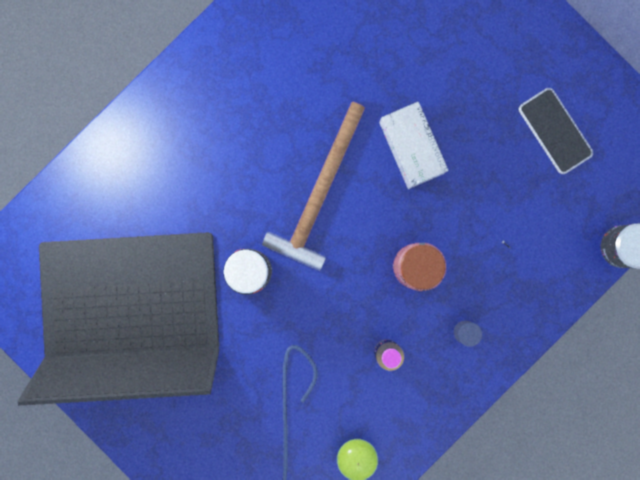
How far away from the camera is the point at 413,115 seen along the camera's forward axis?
6.046 feet

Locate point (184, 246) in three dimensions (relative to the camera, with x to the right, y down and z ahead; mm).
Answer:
(-236, 11, 1898)

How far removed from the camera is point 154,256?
189.8 centimetres

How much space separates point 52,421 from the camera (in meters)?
2.557

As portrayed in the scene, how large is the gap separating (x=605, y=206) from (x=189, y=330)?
75.9 centimetres

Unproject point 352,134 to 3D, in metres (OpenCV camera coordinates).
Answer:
(0.057, -0.183, 1.896)

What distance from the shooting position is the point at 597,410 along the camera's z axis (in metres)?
2.557

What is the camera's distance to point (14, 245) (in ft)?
6.269

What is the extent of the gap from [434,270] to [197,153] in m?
0.471

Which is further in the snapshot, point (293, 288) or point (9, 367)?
point (9, 367)

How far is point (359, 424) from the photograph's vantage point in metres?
1.905

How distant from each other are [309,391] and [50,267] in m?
0.500

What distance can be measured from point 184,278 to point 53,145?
82.9cm

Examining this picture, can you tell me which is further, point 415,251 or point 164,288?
point 164,288

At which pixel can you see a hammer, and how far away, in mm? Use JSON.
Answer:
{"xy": [317, 198], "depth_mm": 1886}

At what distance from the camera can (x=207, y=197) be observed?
75.27 inches

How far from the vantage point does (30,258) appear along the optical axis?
1.910 m

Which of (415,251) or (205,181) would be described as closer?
(415,251)

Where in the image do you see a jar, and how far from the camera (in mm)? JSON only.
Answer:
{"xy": [420, 266], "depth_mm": 1771}
